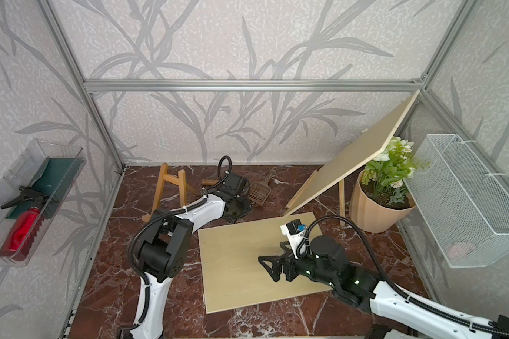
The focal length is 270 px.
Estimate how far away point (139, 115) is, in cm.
107.6
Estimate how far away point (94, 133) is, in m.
1.07
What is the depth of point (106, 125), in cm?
109.0
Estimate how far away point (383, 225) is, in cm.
95.7
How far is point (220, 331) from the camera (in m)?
0.80
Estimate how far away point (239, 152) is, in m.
1.22
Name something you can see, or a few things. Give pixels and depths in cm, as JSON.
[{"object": "green white-flowered plant", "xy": [389, 172], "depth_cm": 84.0}, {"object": "beige ribbed flower pot", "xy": [366, 214], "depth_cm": 93.2}]
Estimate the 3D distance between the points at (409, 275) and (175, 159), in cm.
101.6
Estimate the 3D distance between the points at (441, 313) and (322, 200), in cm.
65.6
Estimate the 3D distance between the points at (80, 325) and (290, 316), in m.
0.63
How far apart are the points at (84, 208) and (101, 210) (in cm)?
12.4
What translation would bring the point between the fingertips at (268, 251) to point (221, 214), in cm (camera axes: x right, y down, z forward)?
-13.2, -10.5, -2.2
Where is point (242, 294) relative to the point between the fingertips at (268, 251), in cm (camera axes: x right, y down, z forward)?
-7.4, 15.6, 8.6
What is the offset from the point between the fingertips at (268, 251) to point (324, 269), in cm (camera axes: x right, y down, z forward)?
10.6, 0.5, -16.2
